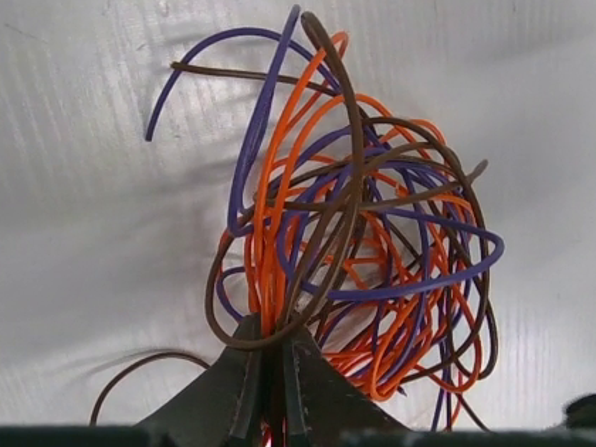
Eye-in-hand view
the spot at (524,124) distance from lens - 21.1 cm.
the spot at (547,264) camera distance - 23.3 cm.
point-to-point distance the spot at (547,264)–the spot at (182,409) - 19.4 cm.
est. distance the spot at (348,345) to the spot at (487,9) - 12.3 cm.
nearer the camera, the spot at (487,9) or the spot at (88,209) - The spot at (88,209).
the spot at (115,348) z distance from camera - 16.7 cm.
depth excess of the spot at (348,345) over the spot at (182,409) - 10.7 cm.
